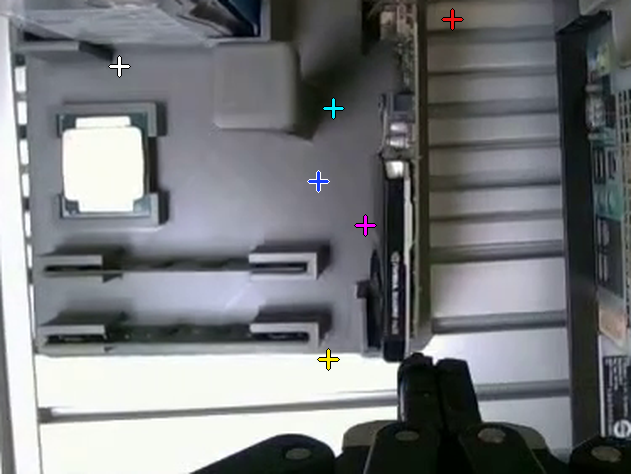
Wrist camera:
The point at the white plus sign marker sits 36.1 centimetres from the camera.
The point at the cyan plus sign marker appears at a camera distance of 35.2 centimetres.
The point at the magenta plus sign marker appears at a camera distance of 35.5 centimetres.
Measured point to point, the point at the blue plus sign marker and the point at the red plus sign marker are 11.4 centimetres apart.
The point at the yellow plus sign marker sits 37.5 centimetres from the camera.
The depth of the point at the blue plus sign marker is 35.6 centimetres.
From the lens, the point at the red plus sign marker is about 34.8 centimetres away.
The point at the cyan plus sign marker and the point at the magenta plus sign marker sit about 6.4 centimetres from each other.
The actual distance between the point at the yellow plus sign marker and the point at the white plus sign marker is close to 19.6 centimetres.
